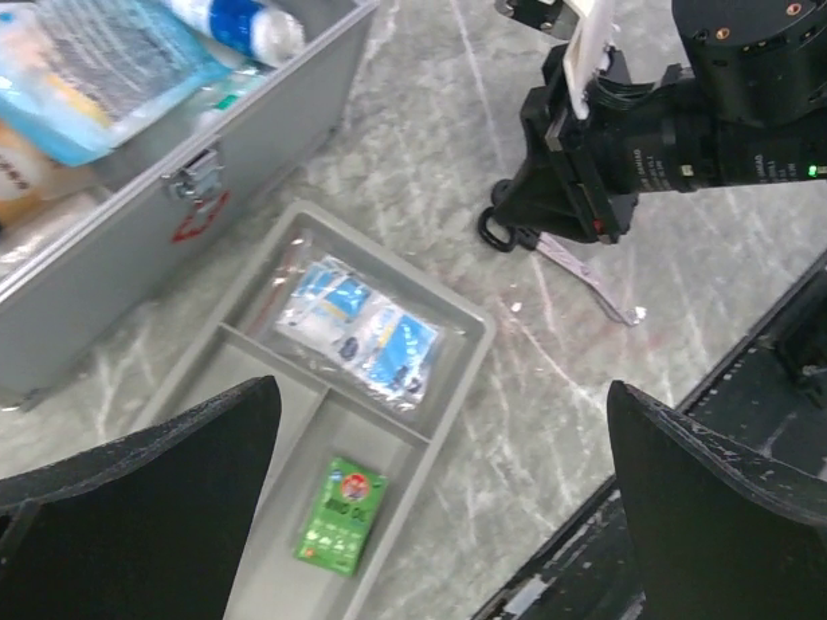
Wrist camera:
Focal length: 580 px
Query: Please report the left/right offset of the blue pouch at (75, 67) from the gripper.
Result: That's 18.6 cm left.
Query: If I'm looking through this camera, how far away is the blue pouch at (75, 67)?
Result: The blue pouch at (75, 67) sits about 28.0 cm away.
